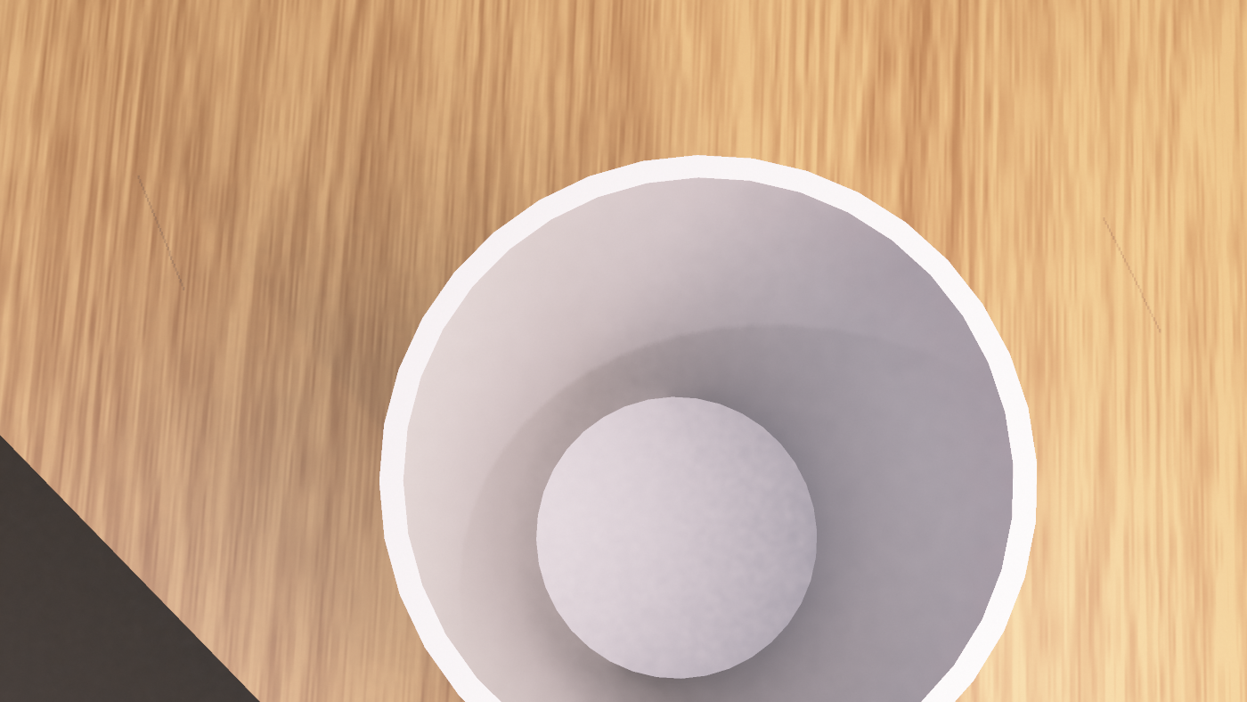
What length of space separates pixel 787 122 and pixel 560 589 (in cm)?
10.1

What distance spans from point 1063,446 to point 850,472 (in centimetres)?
5.8

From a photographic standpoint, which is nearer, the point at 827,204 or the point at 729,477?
the point at 827,204

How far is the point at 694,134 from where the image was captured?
0.347m

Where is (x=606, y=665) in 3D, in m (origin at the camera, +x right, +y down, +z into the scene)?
(-0.003, 0.056, 0.317)

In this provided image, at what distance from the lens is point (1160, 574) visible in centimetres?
33.3

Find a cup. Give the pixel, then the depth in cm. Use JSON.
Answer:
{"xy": [708, 451], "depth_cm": 33.2}

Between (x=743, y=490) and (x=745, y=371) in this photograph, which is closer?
(x=745, y=371)

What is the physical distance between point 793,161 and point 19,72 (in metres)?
0.152

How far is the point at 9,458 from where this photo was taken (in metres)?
0.193

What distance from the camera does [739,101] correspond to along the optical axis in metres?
0.348

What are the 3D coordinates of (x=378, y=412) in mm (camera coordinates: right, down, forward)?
(-47, 12, 337)

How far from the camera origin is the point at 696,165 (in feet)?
0.757

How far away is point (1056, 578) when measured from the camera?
332 millimetres

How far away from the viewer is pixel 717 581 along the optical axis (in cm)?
32.8

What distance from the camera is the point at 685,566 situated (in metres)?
0.328

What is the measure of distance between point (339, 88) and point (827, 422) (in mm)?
120

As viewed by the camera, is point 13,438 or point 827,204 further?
point 13,438
